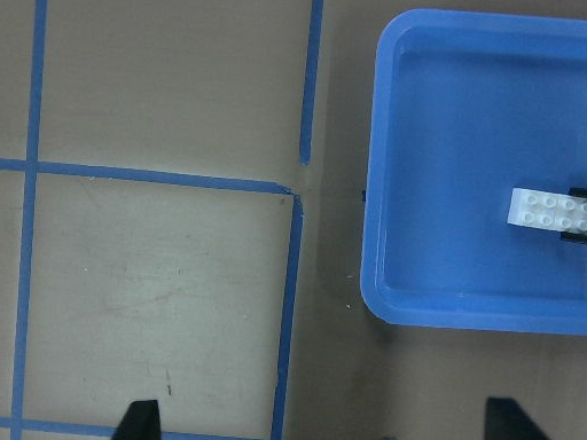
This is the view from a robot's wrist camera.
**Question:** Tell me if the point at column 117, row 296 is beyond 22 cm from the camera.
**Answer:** Yes.

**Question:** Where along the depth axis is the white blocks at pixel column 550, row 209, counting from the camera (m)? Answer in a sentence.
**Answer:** In camera coordinates, the white blocks at pixel column 550, row 209 has a depth of 0.465 m.

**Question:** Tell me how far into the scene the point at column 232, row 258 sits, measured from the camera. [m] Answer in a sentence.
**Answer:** The estimated depth of the point at column 232, row 258 from the camera is 0.485 m.

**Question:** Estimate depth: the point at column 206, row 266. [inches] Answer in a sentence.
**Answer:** The camera is separated from the point at column 206, row 266 by 19.1 in.

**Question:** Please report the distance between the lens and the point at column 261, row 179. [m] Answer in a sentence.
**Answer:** In camera coordinates, the point at column 261, row 179 has a depth of 0.479 m.

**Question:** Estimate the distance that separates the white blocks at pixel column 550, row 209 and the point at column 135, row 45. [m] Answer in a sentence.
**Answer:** The white blocks at pixel column 550, row 209 and the point at column 135, row 45 are 0.391 m apart.

